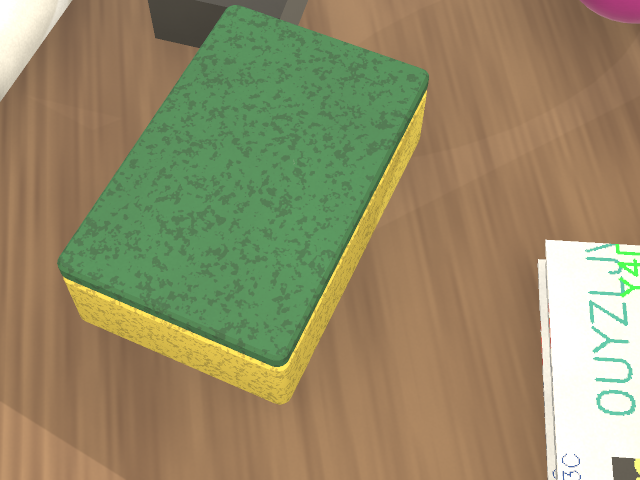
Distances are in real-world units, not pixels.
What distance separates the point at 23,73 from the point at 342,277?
0.14m

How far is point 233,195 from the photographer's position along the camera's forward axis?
274mm

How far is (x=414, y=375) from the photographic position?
0.28 meters

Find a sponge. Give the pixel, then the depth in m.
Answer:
(248, 201), 0.274 m

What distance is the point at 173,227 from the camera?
26.9cm

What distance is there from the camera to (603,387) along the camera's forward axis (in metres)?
0.27

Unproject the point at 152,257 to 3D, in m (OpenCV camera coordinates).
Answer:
(-0.044, 0.005, 0.264)

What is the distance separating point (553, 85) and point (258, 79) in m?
0.10

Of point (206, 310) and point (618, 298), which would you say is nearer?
point (206, 310)

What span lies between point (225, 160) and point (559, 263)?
0.326 feet

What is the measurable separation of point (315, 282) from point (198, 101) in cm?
6.8

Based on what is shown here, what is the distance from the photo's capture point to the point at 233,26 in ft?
1.00

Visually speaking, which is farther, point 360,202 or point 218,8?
point 218,8

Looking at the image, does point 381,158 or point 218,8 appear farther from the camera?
point 218,8

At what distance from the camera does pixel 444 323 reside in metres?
0.29

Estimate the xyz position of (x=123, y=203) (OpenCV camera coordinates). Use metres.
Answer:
(-0.053, -0.010, 0.273)

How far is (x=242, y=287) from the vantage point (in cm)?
26.0

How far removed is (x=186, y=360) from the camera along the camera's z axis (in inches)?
10.98
